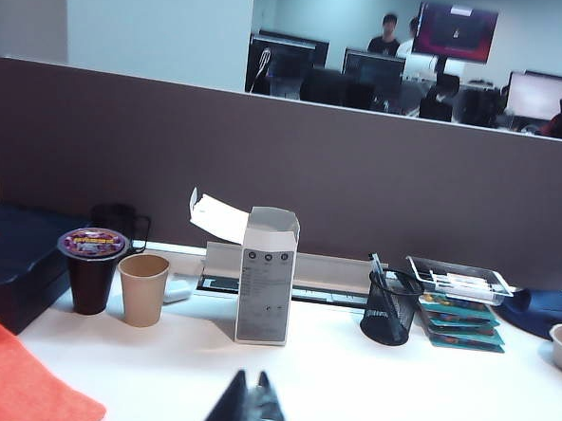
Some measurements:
- Quick one: depth of the surface at column 86, row 147? Tell me briefly.
- Approximately 0.832m.
- what's the real distance the surface at column 430, row 68 to the surface at column 86, row 147
Tell me briefly.
- I get 3.335m.
- Give me the range from the camera to the surface at column 252, row 155. Tell me briefly.
- The surface at column 252, row 155 sits about 0.826m away.
